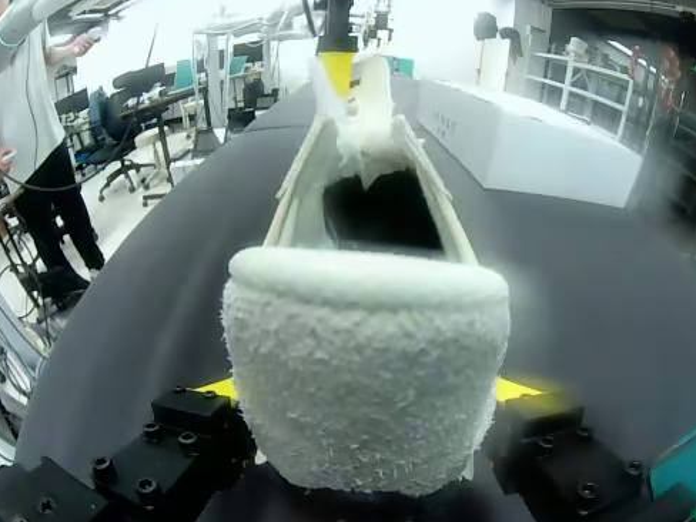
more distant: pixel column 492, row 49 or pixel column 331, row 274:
pixel column 492, row 49
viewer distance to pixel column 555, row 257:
22.6 centimetres
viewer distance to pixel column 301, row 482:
6.8 centimetres
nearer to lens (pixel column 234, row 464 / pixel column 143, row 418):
pixel column 234, row 464
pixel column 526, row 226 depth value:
26.6 centimetres
